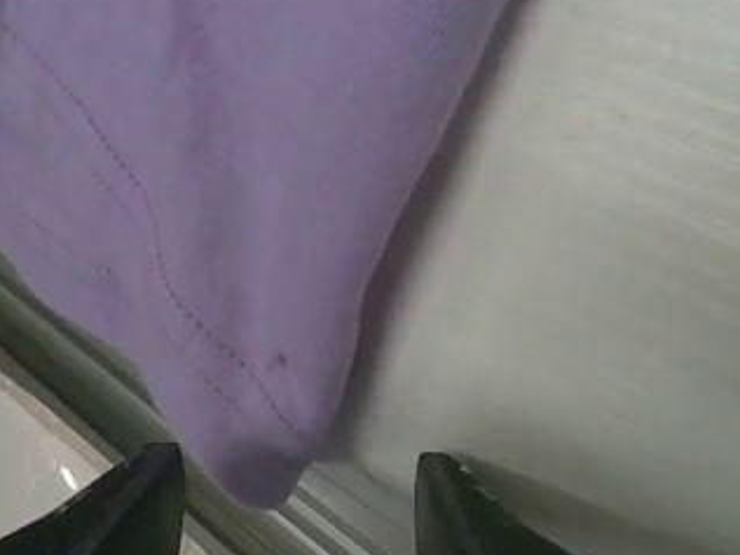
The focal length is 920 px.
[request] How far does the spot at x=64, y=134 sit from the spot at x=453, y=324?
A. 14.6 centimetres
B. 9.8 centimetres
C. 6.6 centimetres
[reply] B. 9.8 centimetres
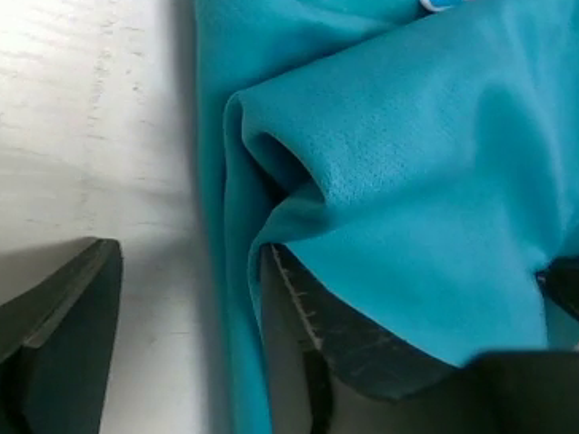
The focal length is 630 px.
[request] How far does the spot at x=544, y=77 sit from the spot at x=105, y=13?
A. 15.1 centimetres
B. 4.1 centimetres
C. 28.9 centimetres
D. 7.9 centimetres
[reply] A. 15.1 centimetres
